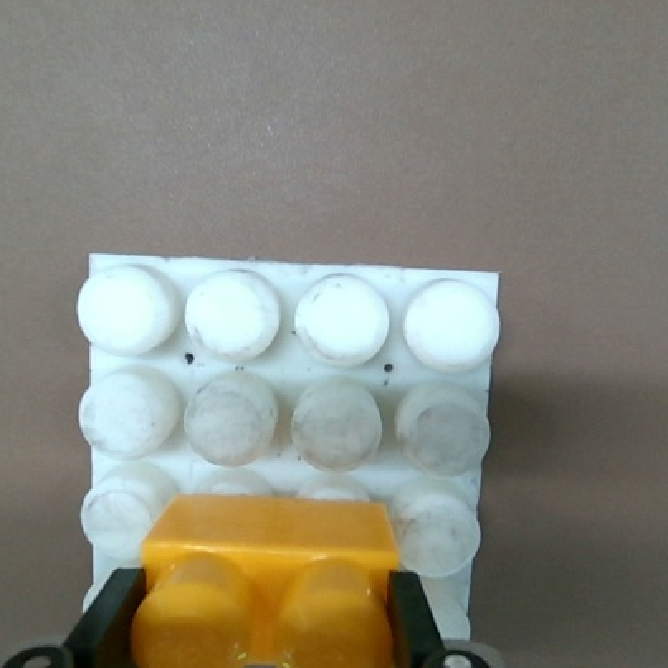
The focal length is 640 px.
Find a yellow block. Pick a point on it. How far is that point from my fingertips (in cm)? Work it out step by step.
Where the fingertips would meet: pixel (265, 601), depth ~ 16.4 cm
Yellow block: pixel (276, 582), depth ~ 15.1 cm
Ahead = object depth - fingertip depth = 15.1 - 16.4 = -1.3 cm
Right of the fingertips ~ 0.3 cm
Down from the fingertips ~ -1.0 cm
Total distance = sqrt(ahead**2 + right**2 + down**2) = sqrt((-1.3)**2 + 0.3**2 + (-1.0)**2) = 1.7 cm
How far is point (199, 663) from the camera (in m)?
0.135
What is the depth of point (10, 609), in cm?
22.5
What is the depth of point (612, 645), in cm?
21.9
